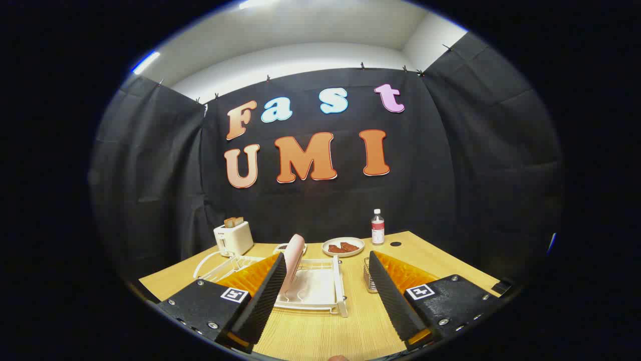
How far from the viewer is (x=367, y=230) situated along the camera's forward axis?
0.901 meters

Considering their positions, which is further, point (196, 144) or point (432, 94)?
point (196, 144)

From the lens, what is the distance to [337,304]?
0.237 metres

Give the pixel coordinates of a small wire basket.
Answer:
(368, 278)

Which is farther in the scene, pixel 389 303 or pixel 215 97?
pixel 215 97

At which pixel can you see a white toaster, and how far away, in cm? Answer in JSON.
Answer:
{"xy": [233, 238], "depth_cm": 62.4}

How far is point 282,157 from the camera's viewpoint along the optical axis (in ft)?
3.078

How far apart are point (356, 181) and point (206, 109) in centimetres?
142.8

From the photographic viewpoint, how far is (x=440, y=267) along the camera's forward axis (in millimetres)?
382

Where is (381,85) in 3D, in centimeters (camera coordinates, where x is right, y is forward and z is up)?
(39.3, 88.6, 81.0)

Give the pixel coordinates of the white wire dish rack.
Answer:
(339,286)

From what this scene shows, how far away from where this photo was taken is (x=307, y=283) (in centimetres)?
42.8

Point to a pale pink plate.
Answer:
[293, 260]

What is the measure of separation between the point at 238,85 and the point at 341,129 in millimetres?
1024

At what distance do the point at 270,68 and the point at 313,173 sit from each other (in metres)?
1.127

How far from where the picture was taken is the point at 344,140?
0.912 meters

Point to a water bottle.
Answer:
(378, 227)

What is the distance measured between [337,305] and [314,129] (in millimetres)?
958

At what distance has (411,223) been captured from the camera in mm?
878

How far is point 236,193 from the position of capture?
96.9 centimetres

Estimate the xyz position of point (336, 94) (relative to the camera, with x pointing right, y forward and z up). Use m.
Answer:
(0.074, 0.915, 0.697)

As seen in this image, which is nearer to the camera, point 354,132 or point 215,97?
point 354,132
